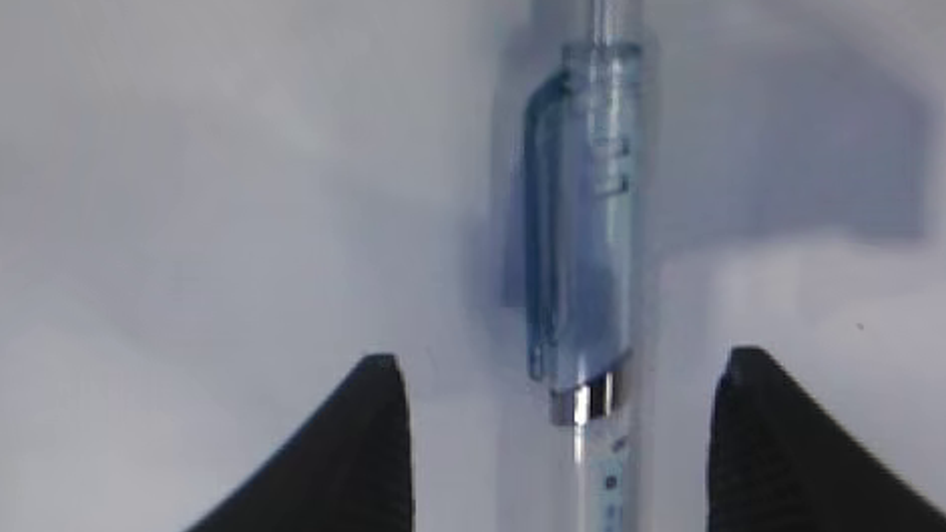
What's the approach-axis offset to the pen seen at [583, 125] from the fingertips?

21 mm

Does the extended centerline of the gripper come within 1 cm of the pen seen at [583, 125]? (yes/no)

no

